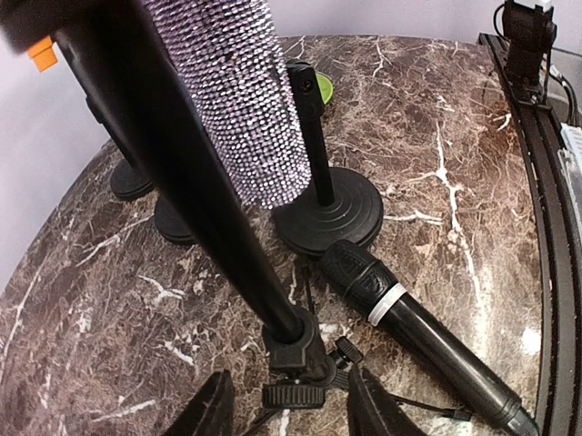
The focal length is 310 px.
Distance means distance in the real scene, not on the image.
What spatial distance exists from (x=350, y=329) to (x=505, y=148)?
298mm

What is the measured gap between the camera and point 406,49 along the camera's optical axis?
1.686 feet

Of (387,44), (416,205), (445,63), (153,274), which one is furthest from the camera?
(387,44)

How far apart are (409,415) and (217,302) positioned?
0.198 meters

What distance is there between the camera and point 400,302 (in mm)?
215

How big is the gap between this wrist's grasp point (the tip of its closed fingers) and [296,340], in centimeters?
1.5

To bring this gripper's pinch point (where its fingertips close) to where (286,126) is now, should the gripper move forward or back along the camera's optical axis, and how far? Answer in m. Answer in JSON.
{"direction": "forward", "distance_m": 0.021}

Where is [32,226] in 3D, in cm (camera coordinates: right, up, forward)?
(-46.0, -1.4, 44.3)

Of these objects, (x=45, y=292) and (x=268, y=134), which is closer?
(x=268, y=134)

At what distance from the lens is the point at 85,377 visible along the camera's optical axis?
0.261 m

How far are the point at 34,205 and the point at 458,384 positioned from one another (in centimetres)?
65.2

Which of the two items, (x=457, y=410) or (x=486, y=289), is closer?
(x=457, y=410)

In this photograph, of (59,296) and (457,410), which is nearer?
(457,410)

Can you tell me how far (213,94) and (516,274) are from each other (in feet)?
0.954

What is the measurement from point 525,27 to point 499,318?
0.411 m

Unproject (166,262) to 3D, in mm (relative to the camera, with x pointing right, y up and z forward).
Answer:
(-130, -49, 330)

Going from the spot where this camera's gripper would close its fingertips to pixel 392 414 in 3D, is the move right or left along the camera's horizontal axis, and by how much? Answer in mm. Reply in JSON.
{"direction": "right", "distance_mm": 24}

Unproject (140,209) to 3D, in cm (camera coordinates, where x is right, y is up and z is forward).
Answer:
(-19.3, 1.3, 39.3)

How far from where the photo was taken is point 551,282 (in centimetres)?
21.5

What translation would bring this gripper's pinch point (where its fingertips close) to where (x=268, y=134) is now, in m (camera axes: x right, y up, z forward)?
(-0.008, 0.084, 0.018)

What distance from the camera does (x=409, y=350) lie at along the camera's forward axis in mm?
206

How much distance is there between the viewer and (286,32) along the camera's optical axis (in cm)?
72.0

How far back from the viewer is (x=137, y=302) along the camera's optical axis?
12.05 inches

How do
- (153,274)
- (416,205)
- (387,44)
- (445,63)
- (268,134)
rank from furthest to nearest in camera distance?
(387,44) > (445,63) > (153,274) > (416,205) > (268,134)

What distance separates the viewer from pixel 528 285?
0.725 ft

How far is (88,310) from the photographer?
1.026 ft

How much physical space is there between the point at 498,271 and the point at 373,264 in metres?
0.129
